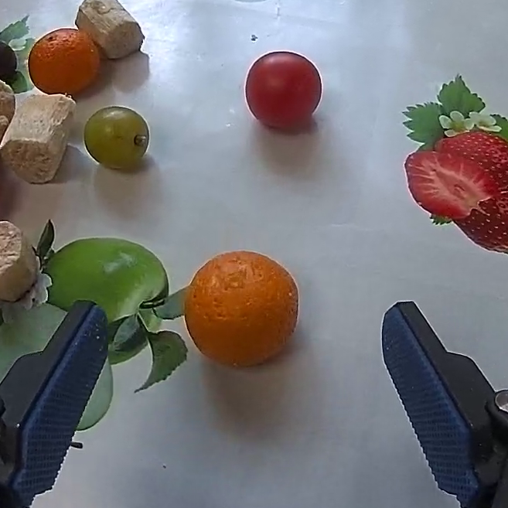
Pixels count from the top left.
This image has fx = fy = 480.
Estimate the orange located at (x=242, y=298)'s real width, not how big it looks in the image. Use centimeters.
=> 3.2 cm
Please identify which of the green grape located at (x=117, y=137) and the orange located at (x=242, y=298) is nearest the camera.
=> The orange
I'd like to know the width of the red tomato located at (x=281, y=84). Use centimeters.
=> 3.1 cm
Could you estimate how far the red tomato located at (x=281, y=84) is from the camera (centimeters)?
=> 18.7 cm
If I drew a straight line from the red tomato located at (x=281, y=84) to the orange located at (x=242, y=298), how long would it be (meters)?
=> 0.093 m
